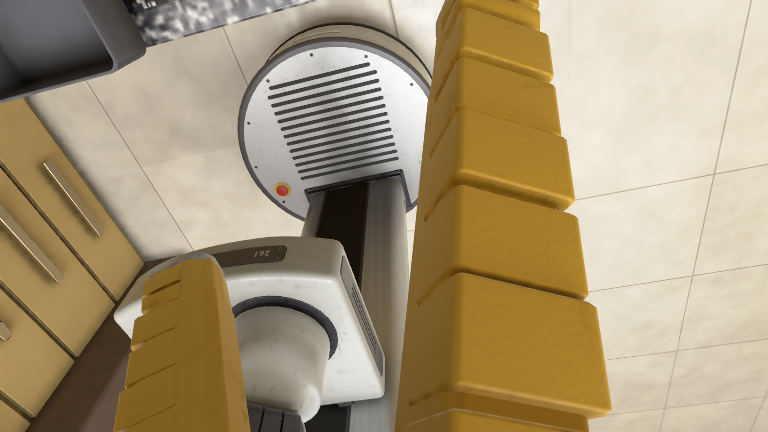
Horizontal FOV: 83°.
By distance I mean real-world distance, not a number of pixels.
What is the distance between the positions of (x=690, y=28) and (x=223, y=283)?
59.95 inches

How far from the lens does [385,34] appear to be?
45.76 inches

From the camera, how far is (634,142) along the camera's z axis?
1.423 m

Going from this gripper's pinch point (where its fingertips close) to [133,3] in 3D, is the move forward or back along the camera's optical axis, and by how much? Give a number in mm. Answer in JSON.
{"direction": "forward", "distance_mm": 234}

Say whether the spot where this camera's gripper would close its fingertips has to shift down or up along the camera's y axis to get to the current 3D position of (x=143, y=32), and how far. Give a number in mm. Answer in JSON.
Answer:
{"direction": "up", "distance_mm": 169}

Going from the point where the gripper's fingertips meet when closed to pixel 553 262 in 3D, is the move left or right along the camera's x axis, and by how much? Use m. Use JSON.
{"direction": "right", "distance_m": 0.018}

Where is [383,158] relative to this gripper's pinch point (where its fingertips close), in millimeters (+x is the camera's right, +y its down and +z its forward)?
(-3, -164, 1053)

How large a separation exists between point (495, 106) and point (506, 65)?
0.039 feet

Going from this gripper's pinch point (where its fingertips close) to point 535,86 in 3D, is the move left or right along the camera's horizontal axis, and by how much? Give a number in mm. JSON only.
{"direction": "right", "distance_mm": 22}

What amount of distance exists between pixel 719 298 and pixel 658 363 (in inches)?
17.63

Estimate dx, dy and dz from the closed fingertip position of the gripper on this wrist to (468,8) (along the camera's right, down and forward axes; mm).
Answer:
(13, -41, -66)

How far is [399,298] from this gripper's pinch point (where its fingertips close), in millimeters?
710

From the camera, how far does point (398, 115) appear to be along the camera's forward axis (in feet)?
3.684

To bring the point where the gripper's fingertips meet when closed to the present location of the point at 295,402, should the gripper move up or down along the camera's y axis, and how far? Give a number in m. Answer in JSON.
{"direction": "down", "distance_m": 0.200}

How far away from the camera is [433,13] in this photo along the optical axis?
1211mm

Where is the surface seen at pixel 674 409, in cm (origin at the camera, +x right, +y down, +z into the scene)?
(153.3, 102.1, 228.4)

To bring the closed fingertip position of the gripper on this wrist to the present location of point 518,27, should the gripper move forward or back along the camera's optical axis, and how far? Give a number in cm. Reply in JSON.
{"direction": "back", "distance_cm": 6.5}

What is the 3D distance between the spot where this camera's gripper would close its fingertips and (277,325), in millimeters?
408

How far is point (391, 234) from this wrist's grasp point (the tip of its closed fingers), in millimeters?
854

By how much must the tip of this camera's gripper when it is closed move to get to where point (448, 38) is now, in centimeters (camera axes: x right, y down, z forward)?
(1.0, -3.7, -6.2)
